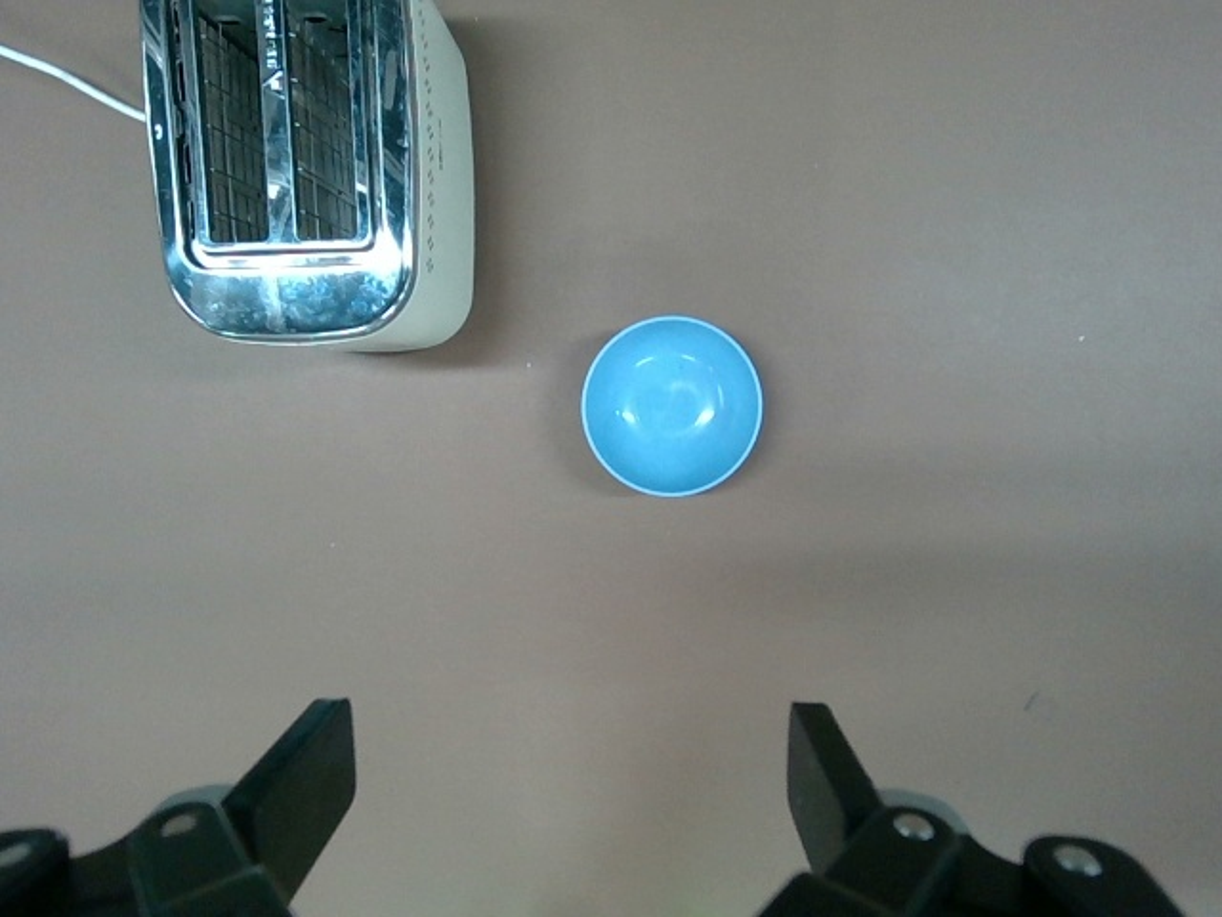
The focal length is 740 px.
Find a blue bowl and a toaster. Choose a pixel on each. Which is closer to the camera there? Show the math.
Blue bowl: at (673, 405), depth ≈ 59.6 cm
Toaster: at (308, 165), depth ≈ 44.2 cm
Depths: 44.2 < 59.6
Answer: toaster
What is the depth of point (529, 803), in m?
0.658
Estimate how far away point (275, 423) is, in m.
0.621
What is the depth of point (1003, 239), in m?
0.585
